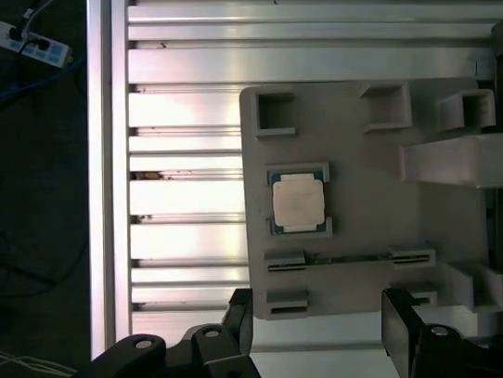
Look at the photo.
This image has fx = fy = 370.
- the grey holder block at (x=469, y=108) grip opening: 4.5 cm
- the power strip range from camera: 112.9 cm
